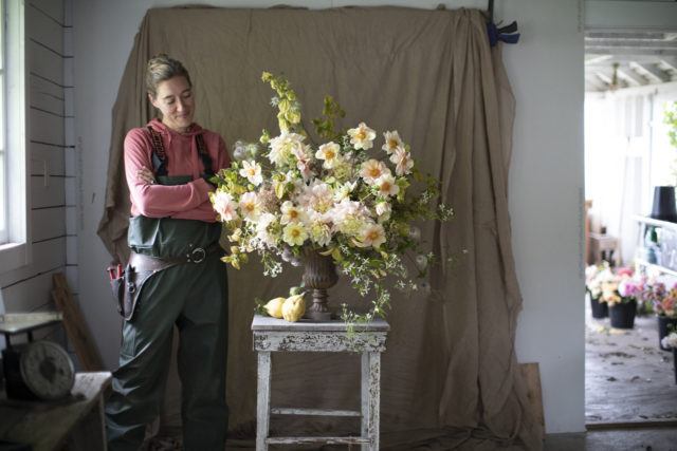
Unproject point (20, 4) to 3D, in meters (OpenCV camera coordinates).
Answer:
(-1.40, -0.97, 2.68)

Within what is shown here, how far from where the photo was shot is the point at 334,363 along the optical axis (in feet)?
10.9

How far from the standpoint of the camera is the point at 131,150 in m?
2.54

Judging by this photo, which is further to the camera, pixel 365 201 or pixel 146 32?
pixel 146 32

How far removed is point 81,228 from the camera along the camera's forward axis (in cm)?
325

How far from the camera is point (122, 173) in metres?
3.11

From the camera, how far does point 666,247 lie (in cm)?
525

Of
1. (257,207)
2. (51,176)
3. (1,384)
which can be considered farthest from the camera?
(51,176)

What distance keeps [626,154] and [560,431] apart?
18.7ft

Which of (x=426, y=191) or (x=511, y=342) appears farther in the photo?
(x=511, y=342)

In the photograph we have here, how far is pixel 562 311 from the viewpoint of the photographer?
3410mm

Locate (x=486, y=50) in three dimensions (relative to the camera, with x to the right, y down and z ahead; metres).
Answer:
(0.77, -0.92, 3.19)

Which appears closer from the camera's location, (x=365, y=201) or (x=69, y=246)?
(x=365, y=201)

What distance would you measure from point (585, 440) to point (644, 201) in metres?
5.14

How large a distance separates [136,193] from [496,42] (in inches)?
79.2

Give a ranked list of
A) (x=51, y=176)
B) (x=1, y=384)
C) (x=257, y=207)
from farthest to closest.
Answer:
(x=51, y=176) > (x=257, y=207) > (x=1, y=384)

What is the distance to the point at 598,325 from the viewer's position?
232 inches

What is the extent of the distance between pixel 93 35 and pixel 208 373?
73.7 inches

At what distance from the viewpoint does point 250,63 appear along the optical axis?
3.18 m

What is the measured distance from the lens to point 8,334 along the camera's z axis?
141cm

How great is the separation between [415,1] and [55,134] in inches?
78.8

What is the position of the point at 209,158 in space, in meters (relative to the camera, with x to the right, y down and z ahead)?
(-0.56, -0.29, 2.66)

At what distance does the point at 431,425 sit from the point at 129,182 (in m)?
2.02
